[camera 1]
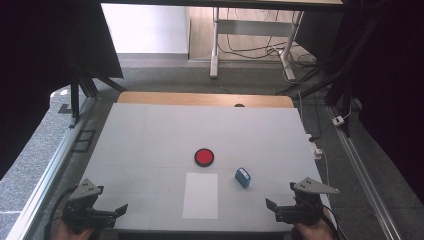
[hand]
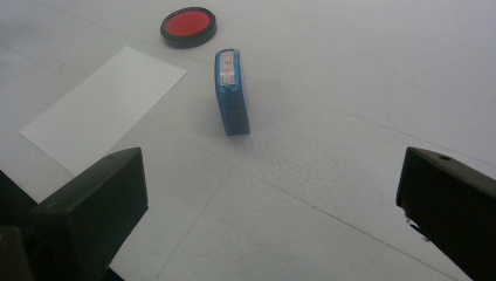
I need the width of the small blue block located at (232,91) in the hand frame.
~1.9 centimeters
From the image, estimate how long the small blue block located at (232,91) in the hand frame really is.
~7.1 centimeters
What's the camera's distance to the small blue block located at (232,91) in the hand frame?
~18.3 centimeters
